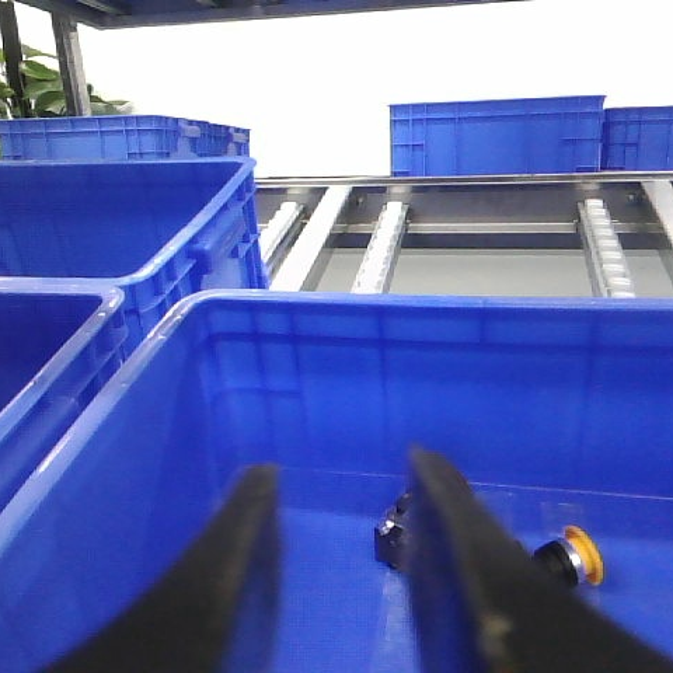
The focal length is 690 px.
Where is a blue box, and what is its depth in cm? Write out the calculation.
Location: (525, 133)
Opposite edges: (392, 141), (601, 133)
Apparent span = √((601 − 392)² + (141 − 133)²) = 209 px
Physical span ≈ 41.6 cm
Depth = focal length × physical span / apparent span = 690 × 41.6 / 209 = 137.3 cm
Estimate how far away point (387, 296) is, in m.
0.47
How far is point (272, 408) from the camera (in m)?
0.53
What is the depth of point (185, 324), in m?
0.48
